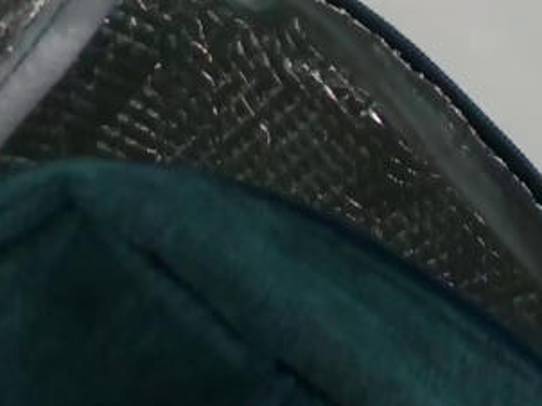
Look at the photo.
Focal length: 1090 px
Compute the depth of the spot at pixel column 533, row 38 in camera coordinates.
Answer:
Roughly 73.8 centimetres from the viewpoint.
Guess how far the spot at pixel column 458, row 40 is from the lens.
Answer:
67.7 centimetres.
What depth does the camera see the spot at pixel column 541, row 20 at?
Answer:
That's 75.8 centimetres.
